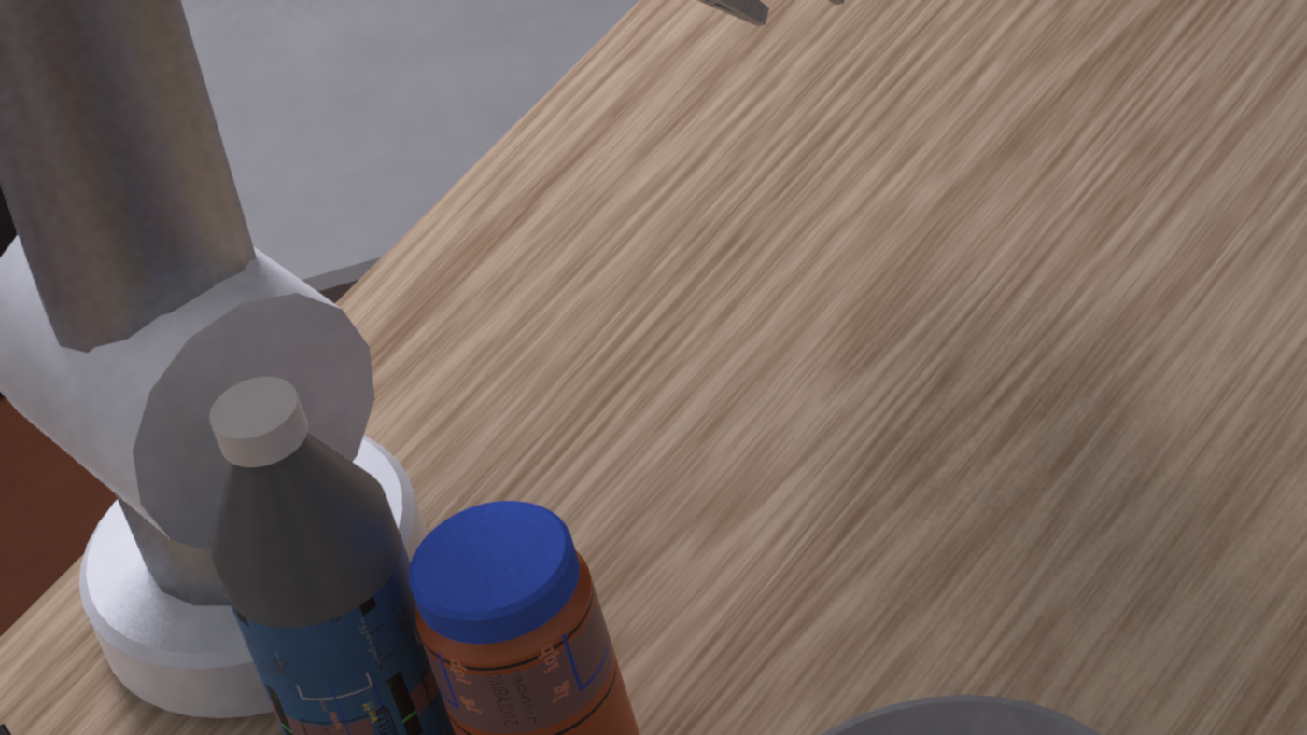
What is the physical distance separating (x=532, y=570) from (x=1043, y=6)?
1.598 ft

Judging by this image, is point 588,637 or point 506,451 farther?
point 506,451

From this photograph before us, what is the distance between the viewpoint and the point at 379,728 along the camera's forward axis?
1174 millimetres

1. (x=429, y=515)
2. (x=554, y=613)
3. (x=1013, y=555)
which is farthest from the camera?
(x=429, y=515)

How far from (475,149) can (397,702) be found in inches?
29.60

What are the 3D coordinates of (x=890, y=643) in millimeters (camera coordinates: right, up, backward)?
(86, -100, -1226)

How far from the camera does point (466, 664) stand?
1.13 meters

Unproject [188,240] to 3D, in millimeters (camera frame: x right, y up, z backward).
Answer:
(-160, 44, -1164)

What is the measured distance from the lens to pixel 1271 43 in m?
1.44

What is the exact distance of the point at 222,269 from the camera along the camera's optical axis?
1.18 meters

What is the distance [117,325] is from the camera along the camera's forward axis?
46.25 inches

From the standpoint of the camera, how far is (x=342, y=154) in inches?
75.13

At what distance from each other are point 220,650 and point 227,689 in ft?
0.06

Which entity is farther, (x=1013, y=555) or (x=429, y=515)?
(x=429, y=515)

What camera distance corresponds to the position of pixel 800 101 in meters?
1.48

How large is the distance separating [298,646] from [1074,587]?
285 millimetres

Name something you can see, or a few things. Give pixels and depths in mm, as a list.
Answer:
- bottle (316, 575): 1127 mm

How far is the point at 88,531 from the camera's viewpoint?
242.5 cm
